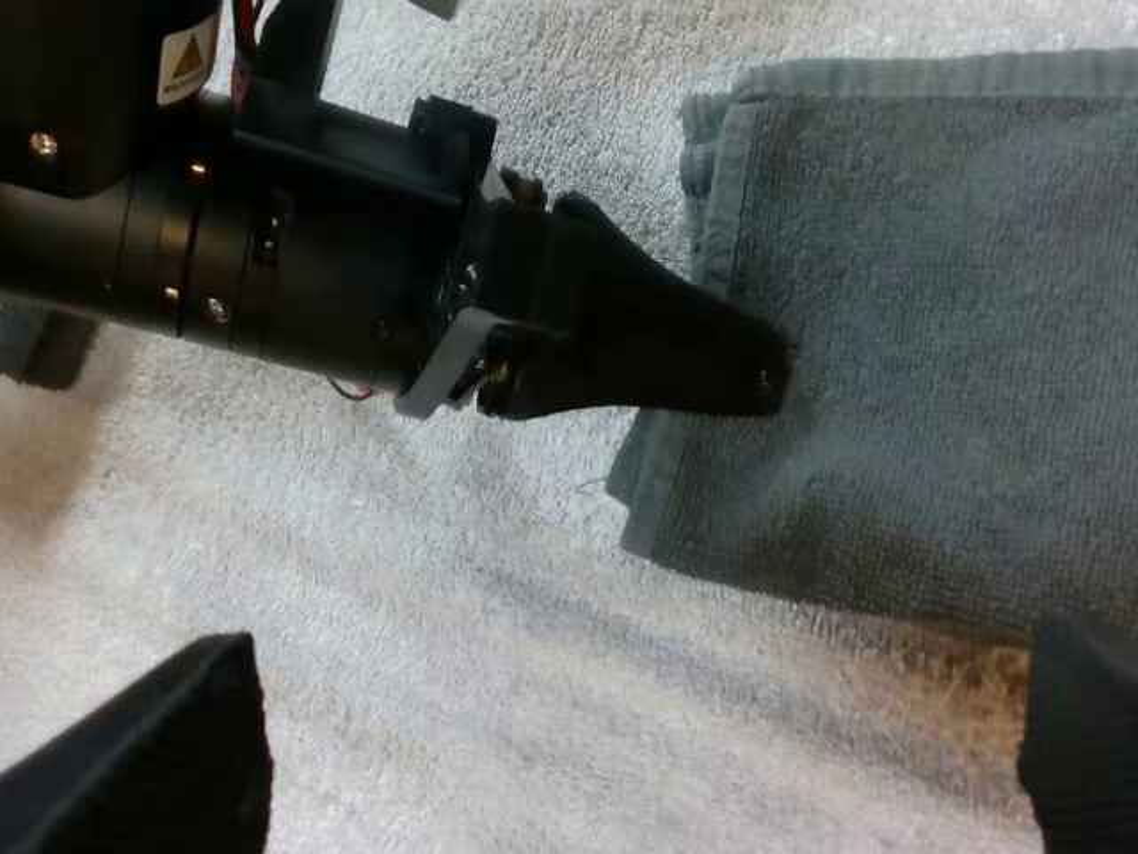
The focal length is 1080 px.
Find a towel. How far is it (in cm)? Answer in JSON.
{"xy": [927, 217], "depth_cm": 29.5}
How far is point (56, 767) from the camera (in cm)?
7.3
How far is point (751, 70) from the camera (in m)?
0.325
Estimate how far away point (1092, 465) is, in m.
0.263
